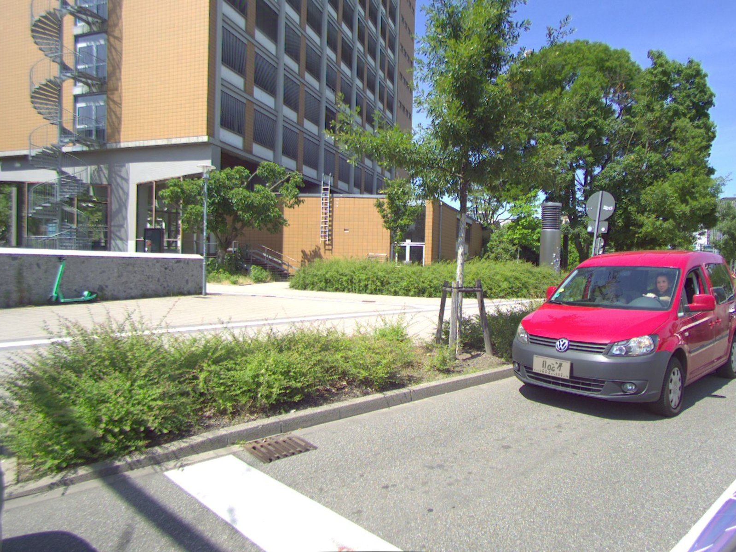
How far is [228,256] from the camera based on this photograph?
87.4 ft

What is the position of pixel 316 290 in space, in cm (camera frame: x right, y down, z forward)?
(-221, 60, 1964)

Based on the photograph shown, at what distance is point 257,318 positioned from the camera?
1036 centimetres

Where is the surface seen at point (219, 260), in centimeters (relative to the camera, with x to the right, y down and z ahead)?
(-819, -83, 2540)

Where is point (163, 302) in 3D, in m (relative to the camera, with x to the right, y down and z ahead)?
(-5.62, 0.69, 12.64)

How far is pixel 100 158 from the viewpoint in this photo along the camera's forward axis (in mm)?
28703

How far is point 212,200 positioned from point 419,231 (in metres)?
15.1

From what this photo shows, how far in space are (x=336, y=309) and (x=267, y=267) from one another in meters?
14.7

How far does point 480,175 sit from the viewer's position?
22.2ft

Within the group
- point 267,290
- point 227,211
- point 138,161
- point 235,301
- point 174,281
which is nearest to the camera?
point 235,301

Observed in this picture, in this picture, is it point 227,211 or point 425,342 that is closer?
point 425,342

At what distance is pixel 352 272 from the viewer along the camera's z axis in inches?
772

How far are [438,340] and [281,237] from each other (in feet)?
73.4

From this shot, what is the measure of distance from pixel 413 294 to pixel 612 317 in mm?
13650

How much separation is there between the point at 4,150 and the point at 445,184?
36.0 metres

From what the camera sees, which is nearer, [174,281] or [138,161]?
[174,281]

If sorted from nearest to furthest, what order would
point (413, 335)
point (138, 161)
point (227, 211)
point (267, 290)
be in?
1. point (413, 335)
2. point (267, 290)
3. point (227, 211)
4. point (138, 161)

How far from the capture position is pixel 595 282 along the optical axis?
690cm

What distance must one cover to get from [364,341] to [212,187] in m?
19.2

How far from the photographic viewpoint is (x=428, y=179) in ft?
24.4

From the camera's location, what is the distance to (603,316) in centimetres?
505

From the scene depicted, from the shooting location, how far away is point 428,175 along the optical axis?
7737mm

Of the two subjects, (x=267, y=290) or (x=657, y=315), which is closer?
(x=657, y=315)
